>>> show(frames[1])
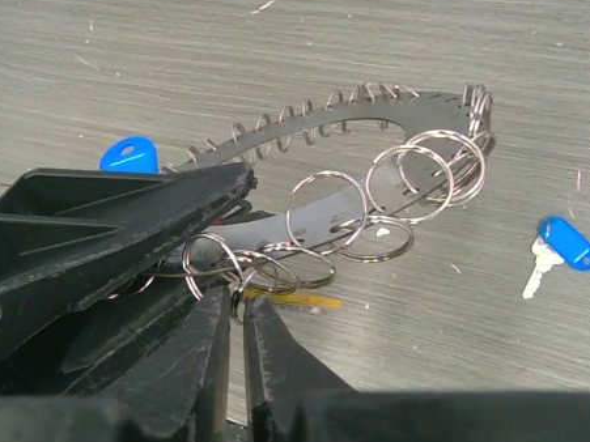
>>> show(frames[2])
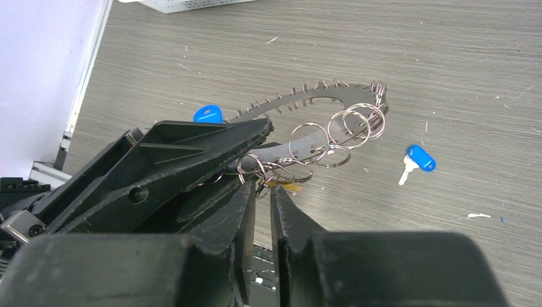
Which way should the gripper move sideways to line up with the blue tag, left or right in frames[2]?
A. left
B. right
B
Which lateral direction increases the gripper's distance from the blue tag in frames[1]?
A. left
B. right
A
